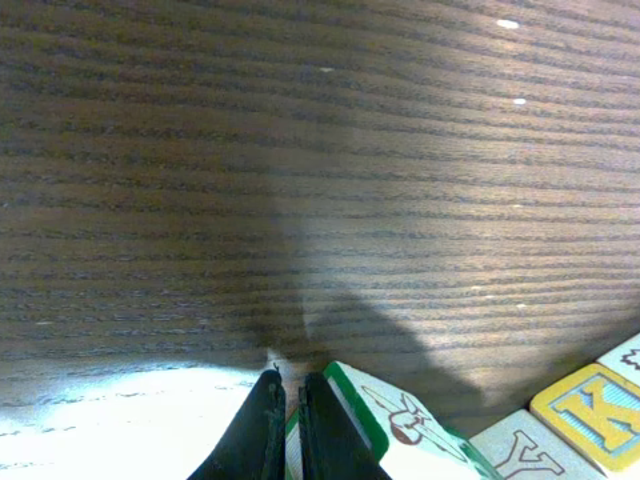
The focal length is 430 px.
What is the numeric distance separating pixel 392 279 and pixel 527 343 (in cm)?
5.9

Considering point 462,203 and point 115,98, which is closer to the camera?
point 115,98

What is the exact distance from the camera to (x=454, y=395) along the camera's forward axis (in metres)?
0.133

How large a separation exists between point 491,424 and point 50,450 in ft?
0.421

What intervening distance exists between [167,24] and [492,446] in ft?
0.474

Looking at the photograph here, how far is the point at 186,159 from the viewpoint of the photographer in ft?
0.268

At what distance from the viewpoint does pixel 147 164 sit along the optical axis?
0.260ft

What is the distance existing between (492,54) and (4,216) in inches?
4.18

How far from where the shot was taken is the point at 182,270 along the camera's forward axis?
88mm

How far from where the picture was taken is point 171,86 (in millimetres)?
77

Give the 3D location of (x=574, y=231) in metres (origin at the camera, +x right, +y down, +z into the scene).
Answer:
(0.074, -0.003, 0.130)

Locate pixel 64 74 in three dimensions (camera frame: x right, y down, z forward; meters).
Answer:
(-0.043, -0.028, 0.070)

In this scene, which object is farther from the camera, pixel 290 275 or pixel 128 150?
pixel 290 275

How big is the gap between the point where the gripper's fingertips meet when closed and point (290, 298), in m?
0.021

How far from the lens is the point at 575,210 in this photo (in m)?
0.128

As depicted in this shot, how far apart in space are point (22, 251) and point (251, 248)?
43 millimetres

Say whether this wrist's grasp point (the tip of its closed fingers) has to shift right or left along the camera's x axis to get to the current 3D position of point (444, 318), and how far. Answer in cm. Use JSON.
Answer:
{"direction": "right", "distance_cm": 4.1}

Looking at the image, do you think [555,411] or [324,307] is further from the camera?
[555,411]

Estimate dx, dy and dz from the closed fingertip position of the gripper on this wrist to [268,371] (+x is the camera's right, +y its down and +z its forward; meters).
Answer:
(-0.004, -0.006, -0.003)

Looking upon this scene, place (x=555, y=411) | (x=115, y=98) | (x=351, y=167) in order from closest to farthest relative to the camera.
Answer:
1. (x=115, y=98)
2. (x=351, y=167)
3. (x=555, y=411)

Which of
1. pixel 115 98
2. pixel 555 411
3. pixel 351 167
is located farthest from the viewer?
pixel 555 411

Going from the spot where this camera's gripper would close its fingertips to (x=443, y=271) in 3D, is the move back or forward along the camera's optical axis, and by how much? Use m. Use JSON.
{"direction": "forward", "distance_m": 0.021}

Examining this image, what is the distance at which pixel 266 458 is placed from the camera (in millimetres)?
63

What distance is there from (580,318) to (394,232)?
0.268ft

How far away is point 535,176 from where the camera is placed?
4.62 inches

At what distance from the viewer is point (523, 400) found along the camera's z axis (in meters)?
0.148

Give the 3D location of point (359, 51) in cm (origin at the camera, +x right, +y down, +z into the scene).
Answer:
(0.8, -3.8, 8.8)
